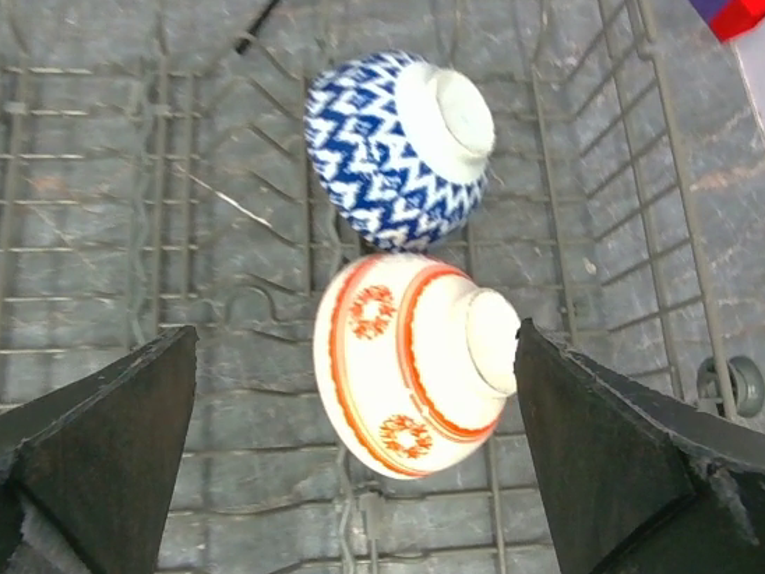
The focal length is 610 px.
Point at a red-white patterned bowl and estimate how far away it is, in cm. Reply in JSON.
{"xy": [415, 331], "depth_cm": 25.9}
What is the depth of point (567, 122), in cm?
40.6
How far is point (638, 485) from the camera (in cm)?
8.3
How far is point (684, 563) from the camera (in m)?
0.072
